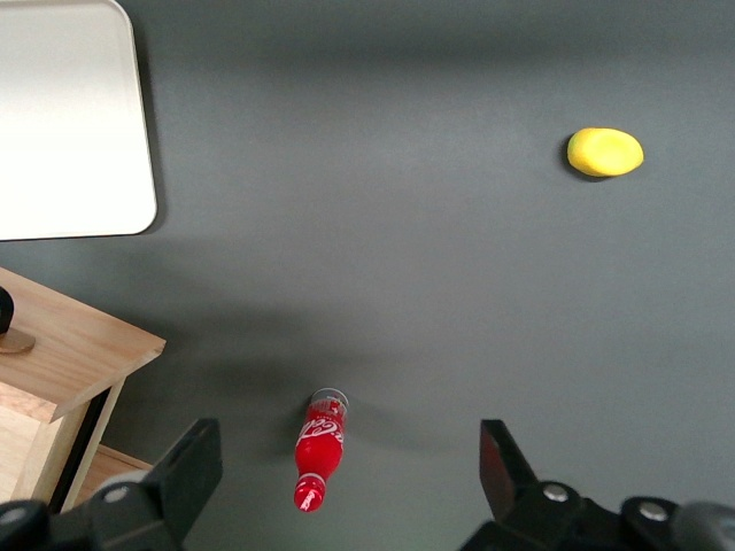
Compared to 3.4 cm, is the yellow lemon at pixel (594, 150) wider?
yep

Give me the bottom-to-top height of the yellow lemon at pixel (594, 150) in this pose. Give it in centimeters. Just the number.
4.3

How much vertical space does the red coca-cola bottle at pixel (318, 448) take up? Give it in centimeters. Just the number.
18.7

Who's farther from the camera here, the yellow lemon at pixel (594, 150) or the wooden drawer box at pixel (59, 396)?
yellow lemon

